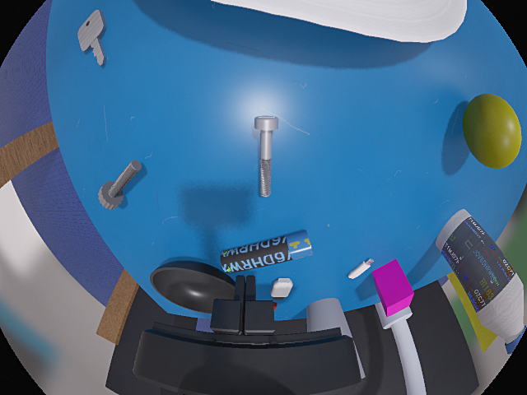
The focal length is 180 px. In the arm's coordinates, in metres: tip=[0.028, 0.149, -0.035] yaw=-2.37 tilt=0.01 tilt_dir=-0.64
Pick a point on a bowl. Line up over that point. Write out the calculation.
Bowl: pixel (192, 284)
Where the gripper would land: (247, 269)
Offset right in the picture ~ -0.061 m
Offset up in the picture ~ -0.050 m
Picture right, in the arm's axes = (cos(yaw), sin(yaw)) = (cos(-2.37), sin(-2.37)) = (-0.717, -0.697)
Picture up, in the arm's axes = (-sin(yaw), cos(yaw)) = (0.697, -0.717)
Move = offset right * picture right + offset up * picture up = -0.061 * (-0.717, -0.697) + (-0.050) * (0.697, -0.717) = (0.009, 0.078) m
Goal = tip + move = (0.028, 0.149) + (0.009, 0.078) = (0.037, 0.227) m
Length of the move = sqrt(0.009**2 + 0.078**2) = 0.079 m
Already lined up (within 0.02 m)? 0.079 >= 0.02, so no
